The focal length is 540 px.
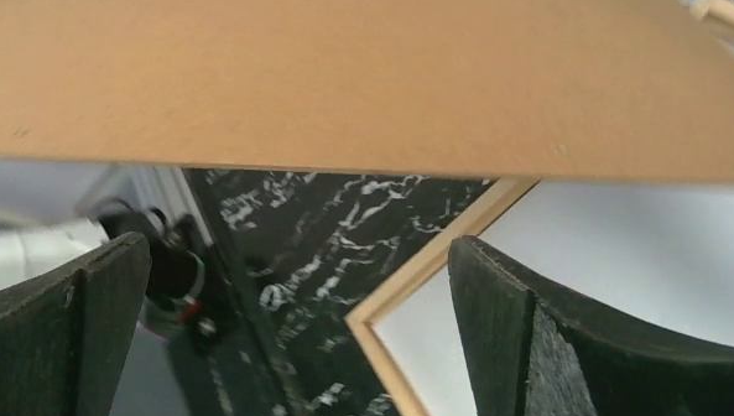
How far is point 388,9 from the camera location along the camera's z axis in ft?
0.887

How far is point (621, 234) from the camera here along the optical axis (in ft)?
1.501

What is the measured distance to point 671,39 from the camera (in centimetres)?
26.5

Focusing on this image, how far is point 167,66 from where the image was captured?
0.727 feet

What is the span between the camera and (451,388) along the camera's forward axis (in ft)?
1.584

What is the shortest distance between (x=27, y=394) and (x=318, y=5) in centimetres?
23.0

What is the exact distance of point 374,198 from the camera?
1.943ft

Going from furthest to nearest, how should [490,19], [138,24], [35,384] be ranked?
1. [490,19]
2. [138,24]
3. [35,384]

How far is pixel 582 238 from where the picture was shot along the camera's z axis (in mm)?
472

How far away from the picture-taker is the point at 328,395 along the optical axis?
547 mm

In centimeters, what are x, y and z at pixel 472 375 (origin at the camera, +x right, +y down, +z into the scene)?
(2.5, 4.0, 13.2)

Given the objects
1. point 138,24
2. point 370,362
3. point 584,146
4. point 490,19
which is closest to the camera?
point 584,146

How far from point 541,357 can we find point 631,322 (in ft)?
0.049

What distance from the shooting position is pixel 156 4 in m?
0.262

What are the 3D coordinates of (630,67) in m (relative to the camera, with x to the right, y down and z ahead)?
(0.116, -0.063, 0.243)

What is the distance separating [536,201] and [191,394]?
45.1 cm

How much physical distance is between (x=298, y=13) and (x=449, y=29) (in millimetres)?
75

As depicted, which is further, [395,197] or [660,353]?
[395,197]

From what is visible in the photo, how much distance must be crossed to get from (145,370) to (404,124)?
621 millimetres

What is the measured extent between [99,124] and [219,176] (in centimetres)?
55.0

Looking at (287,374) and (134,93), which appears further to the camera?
(287,374)

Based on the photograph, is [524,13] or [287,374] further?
[287,374]

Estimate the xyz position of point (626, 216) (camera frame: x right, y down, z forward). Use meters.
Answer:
(0.213, 0.006, 0.460)
